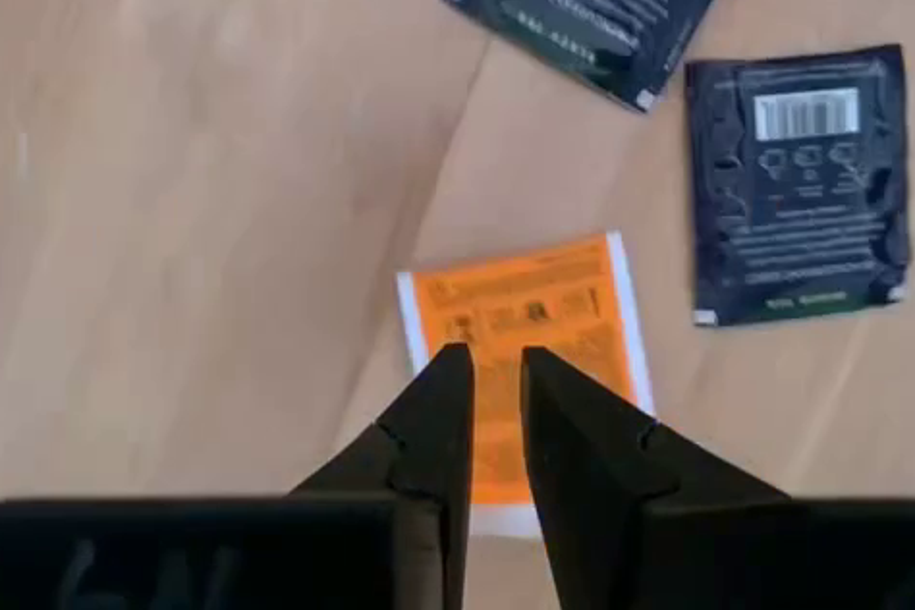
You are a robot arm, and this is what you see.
(1) Measure the sideways offset of the orange packet at (549, 296) from the jaws.
Solution: Right: 2.0 cm.
(2) How far must I push the gripper forward so the fingertips line up with the orange packet at (549, 296)?
Solution: Approx. 6.6 cm.
